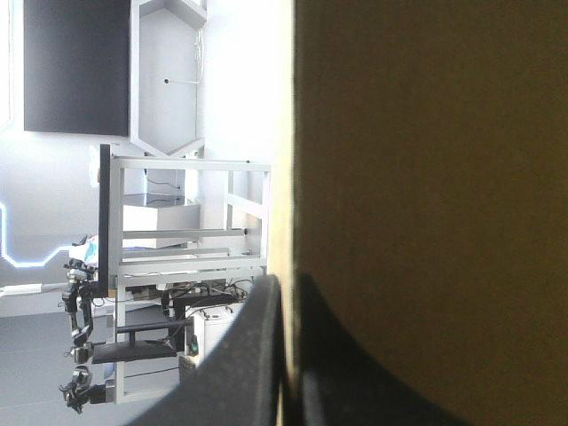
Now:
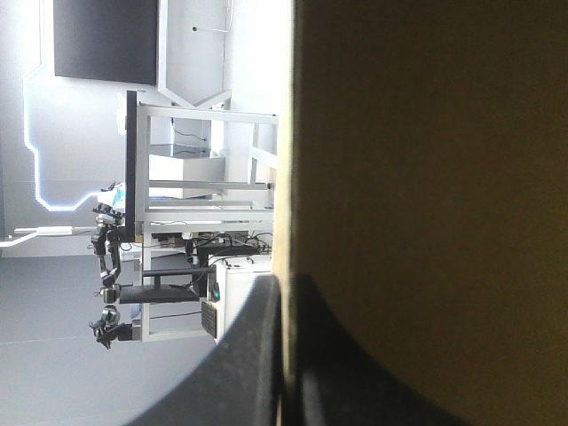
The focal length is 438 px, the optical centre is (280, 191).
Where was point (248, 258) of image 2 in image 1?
[227, 308]
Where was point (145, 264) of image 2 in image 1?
[118, 320]
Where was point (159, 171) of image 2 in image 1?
[132, 222]
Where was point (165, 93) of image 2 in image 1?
[138, 144]
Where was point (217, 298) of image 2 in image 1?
[196, 352]
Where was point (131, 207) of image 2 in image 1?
[105, 260]
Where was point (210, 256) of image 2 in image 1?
[187, 308]
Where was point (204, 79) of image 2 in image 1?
[177, 129]
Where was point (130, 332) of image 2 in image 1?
[103, 393]
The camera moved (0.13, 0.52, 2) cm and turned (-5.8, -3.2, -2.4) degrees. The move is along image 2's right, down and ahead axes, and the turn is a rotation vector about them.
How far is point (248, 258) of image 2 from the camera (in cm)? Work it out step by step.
In image 1: (227, 308)
Lens distortion: small
Corrected for the turn = (227, 308) rotated by (5.8, 3.2, 2.4) degrees = (249, 259)
Parallax in x = 249 - 248 = 1 px, too small to triangulate
Estimated depth: about 259.1 cm
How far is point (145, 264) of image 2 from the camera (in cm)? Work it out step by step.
In image 1: (118, 320)
Lens distortion: small
Corrected for the turn = (118, 320) rotated by (5.8, 3.2, 2.4) degrees = (145, 265)
Parallax in y = 265 - 264 = 1 px, too small to triangulate
Estimated depth: about 243.6 cm
